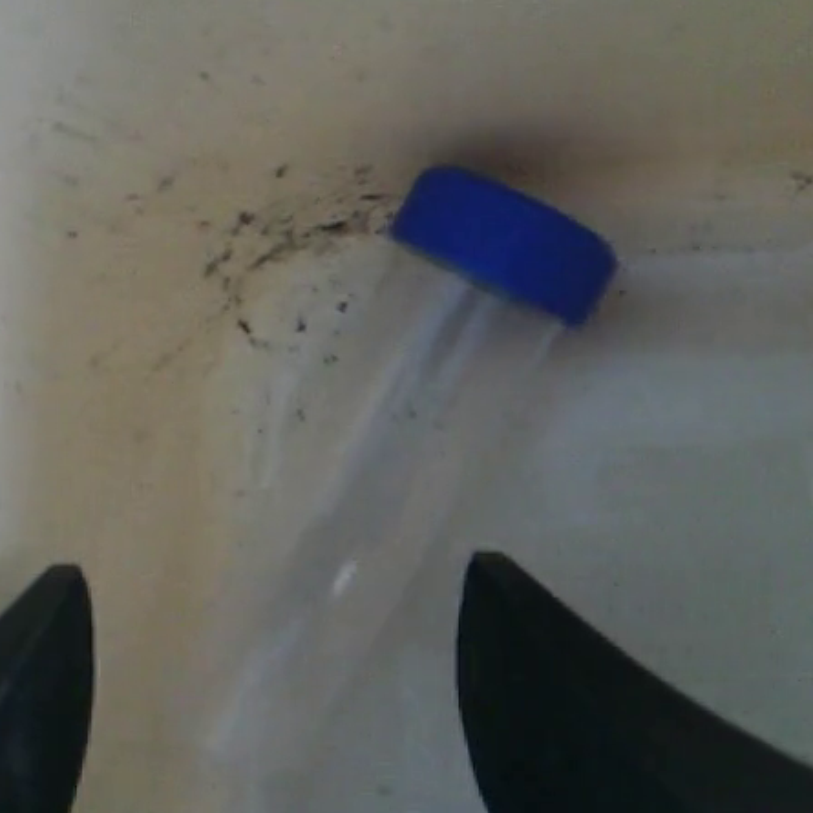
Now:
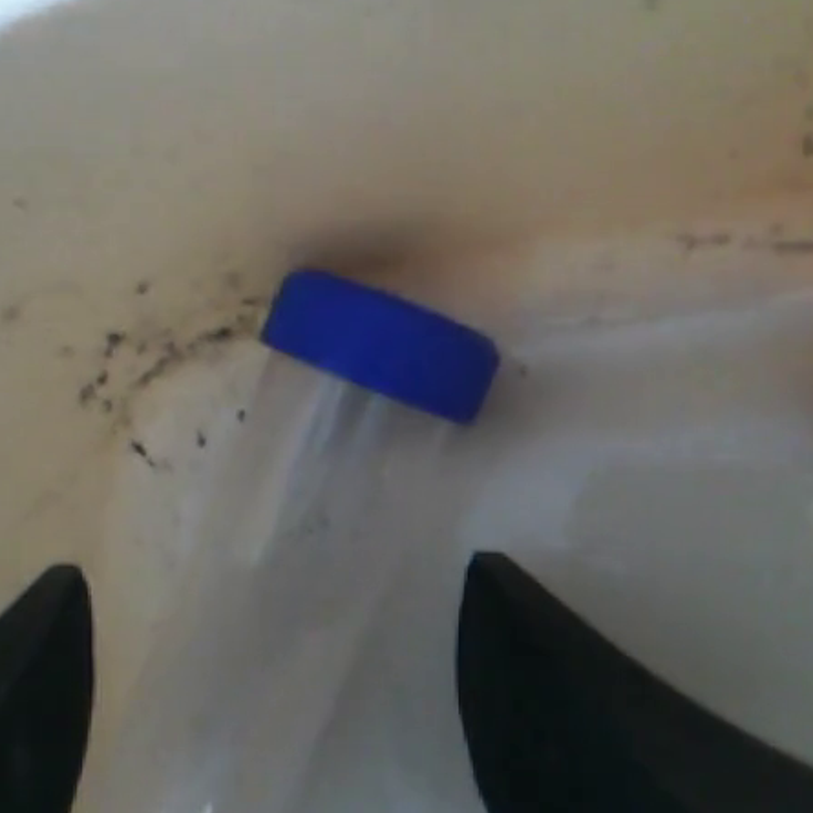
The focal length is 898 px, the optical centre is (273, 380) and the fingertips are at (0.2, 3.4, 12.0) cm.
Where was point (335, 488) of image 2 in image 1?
[432, 384]
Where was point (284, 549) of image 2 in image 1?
[375, 436]
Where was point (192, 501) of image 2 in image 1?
[286, 382]
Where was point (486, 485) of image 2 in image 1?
[574, 400]
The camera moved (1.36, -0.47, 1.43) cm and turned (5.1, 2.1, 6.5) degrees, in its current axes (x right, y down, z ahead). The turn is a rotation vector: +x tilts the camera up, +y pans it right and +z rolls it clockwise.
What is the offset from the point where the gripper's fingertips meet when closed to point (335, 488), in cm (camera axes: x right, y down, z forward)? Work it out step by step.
Match in image 1: (432, 384)
Lens distortion: small
Corrected for the turn = (432, 384) rotated by (-5.1, -2.1, -6.5) degrees = (403, 448)
Shift in x = 403 − 335 = 68 px
Pixels from centre = 403 − 273 = 130 px
Depth = (focal length × move right − pixels from centre × move ahead) ÷ shift = (898 × 1.36 − 130 × 1.43) ÷ 68 = (1221.28 − 185.9) ÷ 68 = 1035.38 ÷ 68 = 15.2 cm
Right of the camera = (x − centre x) × depth ÷ focal length = (335 − 273) × 15.2 ÷ 898 = 1.0 cm
Down from the camera = (y − centre y) × depth ÷ focal length = (488 − 380) × 15.2 ÷ 898 = 1.8 cm
Offset = (right, down, depth) − fingertips = (1.0, 1.8, 15.2) − (0.2, 3.4, 12.0) = (0.8, -1.6, 3.2) cm
Between the fingers? no
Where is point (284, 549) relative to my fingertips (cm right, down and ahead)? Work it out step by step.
Match in image 1: (375, 436)
Lens distortion: small
Corrected for the turn = (375, 436) rotated by (-5.1, -2.1, -6.5) degrees = (353, 506)
Shift in x = 353 − 284 = 69 px
Pixels from centre = 353 − 273 = 80 px
Depth = (focal length × move right − pixels from centre × move ahead) ÷ shift = (898 × 1.36 − 80 × 1.43) ÷ 69 = (1221.28 − 114.4) ÷ 69 = 1106.88 ÷ 69 = 16.0 cm
Right of the camera = (x − centre x) × depth ÷ focal length = (284 − 273) × 16.0 ÷ 898 = 0.2 cm
Down from the camera = (y − centre y) × depth ÷ focal length = (549 − 380) × 16.0 ÷ 898 = 3.0 cm
Offset = (right, down, depth) − fingertips = (0.2, 3.0, 16.0) − (0.2, 3.4, 12.0) = (0.0, -0.4, 4.0) cm
Between the fingers? no
